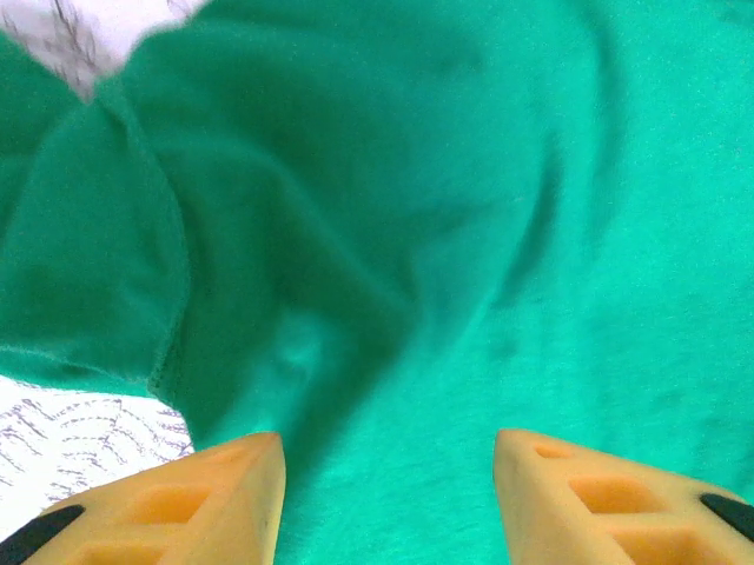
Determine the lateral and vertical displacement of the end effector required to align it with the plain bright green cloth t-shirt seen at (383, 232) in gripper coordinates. 0.1cm left, 2.2cm up
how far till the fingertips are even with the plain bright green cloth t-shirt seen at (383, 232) 7.0cm
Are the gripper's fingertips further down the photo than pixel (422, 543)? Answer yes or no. no
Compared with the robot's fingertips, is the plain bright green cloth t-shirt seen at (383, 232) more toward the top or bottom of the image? top
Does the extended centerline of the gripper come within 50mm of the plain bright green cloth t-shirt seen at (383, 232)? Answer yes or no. yes
